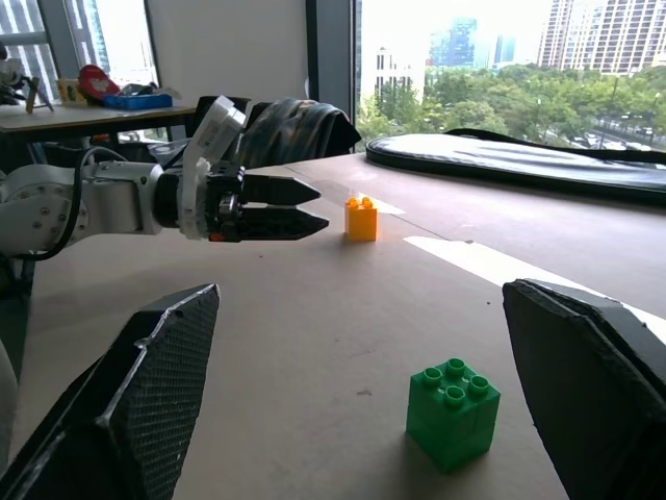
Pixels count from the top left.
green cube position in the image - <452, 413>
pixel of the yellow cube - <361, 219>
